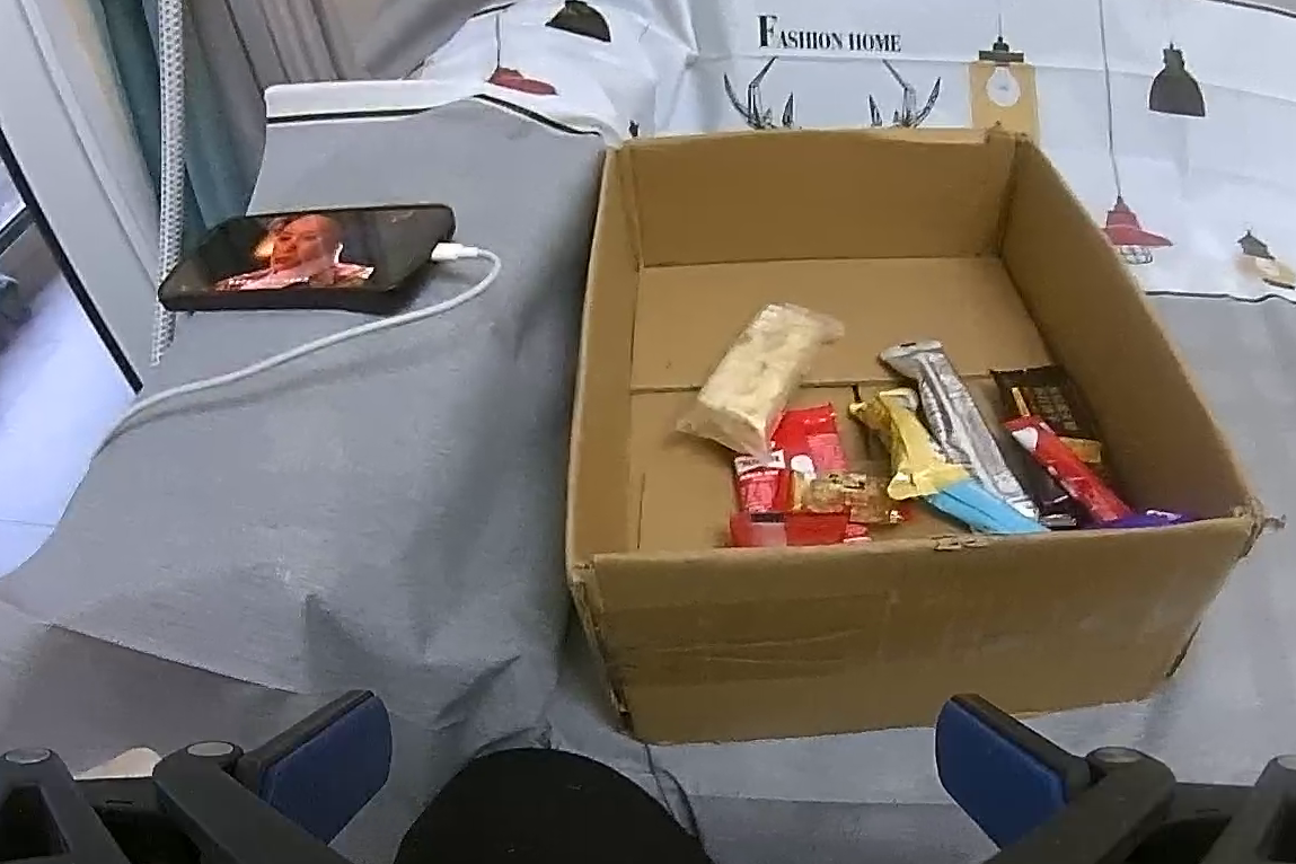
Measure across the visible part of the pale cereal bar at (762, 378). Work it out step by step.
Real size ≈ 4.3 cm
Opposite edges: (724, 355), (790, 395)
Apparent size = √((790 - 724)² + (395 - 355)²) = 77 px
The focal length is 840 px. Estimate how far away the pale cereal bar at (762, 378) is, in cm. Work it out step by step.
Distance = focal length × real size / apparent size = 840 × 4.3 / 77 = 46.9 cm
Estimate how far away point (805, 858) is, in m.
0.351
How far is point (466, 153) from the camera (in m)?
0.464
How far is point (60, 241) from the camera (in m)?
0.828
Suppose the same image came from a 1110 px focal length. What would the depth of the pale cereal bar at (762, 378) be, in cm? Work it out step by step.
Distance = focal length × real size / apparent size = 1110 × 4.3 / 77 = 62.0 cm
